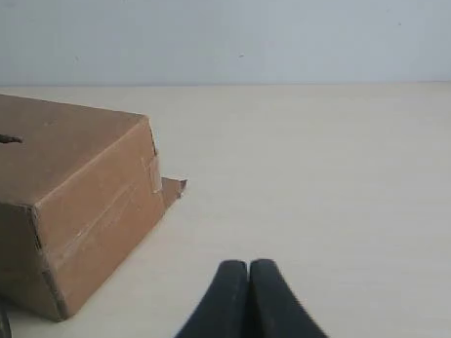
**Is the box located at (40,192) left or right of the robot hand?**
left

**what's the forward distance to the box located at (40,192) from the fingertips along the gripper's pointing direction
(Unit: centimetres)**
17.9

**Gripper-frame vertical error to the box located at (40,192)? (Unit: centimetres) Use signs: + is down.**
5.1

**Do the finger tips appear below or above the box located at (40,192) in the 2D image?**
below

